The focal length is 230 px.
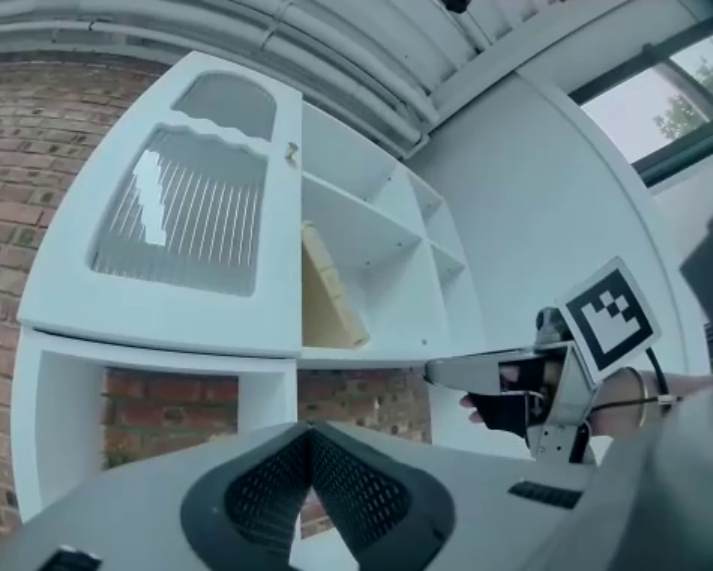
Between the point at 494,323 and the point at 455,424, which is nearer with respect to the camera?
the point at 455,424

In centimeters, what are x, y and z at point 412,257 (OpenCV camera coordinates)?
(15.6, -7.8, 64.4)

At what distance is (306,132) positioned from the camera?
0.590m

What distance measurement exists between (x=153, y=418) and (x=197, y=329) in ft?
1.161

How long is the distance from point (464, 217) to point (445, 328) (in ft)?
2.871

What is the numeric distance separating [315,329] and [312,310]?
0.036 m

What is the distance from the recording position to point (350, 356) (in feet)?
1.027

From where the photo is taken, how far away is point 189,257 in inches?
7.98

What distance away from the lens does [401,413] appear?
0.794 m

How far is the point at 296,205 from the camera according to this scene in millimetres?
324

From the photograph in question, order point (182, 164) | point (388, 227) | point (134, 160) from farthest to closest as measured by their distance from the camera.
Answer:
point (388, 227) → point (182, 164) → point (134, 160)

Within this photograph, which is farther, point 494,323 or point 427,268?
point 494,323

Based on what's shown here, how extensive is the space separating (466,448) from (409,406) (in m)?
0.264

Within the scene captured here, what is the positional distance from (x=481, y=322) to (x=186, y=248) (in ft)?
2.709

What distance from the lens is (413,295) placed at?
619 millimetres

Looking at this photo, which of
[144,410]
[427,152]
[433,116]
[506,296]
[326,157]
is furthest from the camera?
[427,152]

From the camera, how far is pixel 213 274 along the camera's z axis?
0.703 feet

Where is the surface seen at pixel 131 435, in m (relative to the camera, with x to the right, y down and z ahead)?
(-0.430, 0.291, 0.252)

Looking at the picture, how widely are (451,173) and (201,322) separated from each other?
1.497 metres

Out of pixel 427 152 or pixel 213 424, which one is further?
pixel 427 152

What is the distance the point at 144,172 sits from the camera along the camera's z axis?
19.2 centimetres

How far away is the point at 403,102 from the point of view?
1393 millimetres

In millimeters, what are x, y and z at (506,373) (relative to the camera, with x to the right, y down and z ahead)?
(118, 64, 157)
